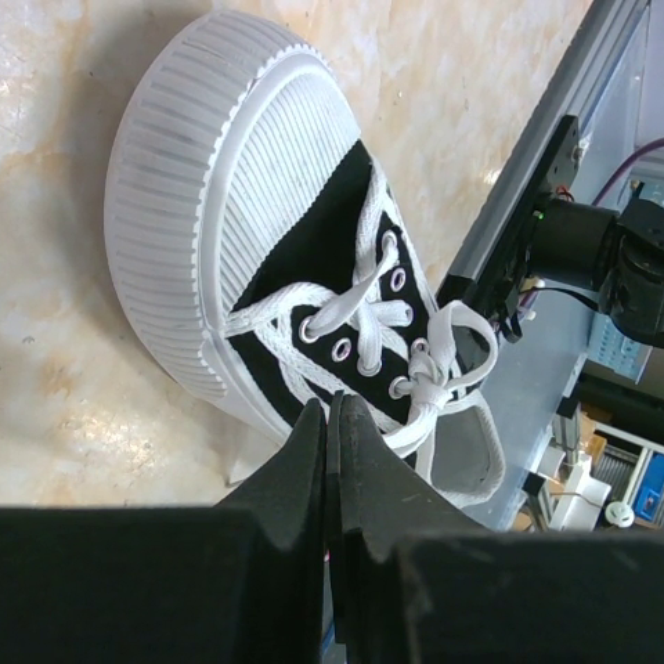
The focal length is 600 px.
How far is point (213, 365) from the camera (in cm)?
18.2
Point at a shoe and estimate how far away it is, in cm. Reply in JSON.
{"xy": [277, 298], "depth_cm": 17.5}
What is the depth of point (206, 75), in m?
0.143
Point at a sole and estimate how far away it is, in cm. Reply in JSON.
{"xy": [227, 62], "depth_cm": 14.5}
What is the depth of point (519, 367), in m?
0.616
